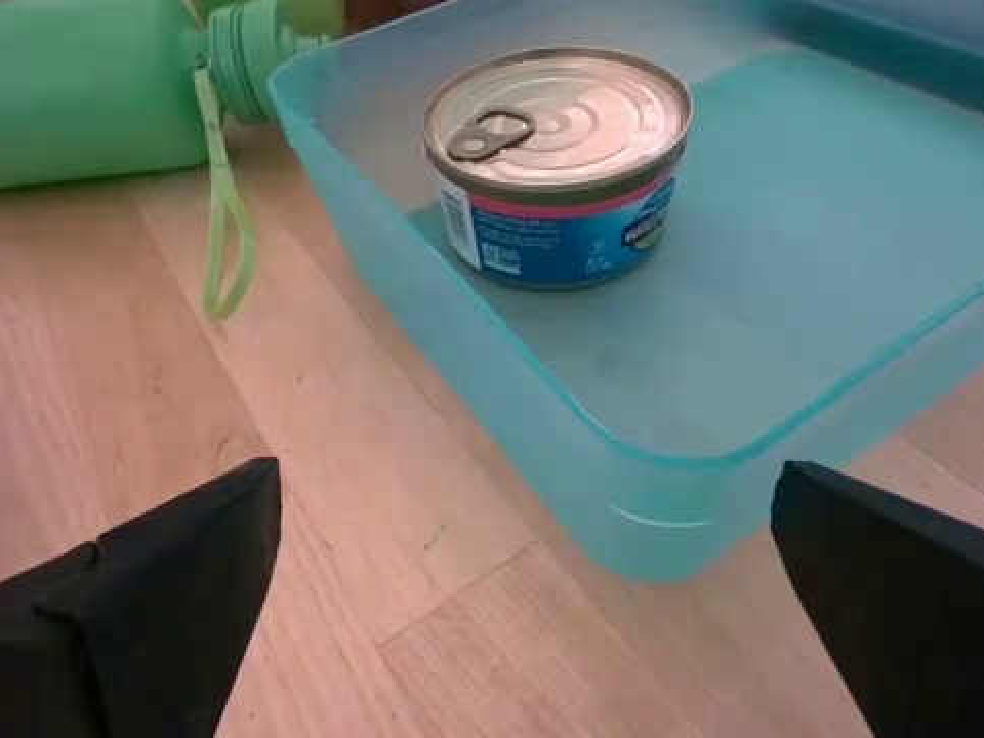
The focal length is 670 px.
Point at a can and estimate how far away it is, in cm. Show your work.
Position in the image: (560, 160)
Opposite edges: (433, 168), (675, 168)
Size in pixels = 675 − 433 = 242 px
Real size ≈ 7.3 cm
Distance = focal length × real size / size in pixels = 670 × 7.3 / 242 = 20.2 cm
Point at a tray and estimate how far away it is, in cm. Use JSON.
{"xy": [786, 372], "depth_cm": 19.1}
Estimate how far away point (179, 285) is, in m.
0.251
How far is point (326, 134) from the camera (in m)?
0.231
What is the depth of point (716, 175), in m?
0.254
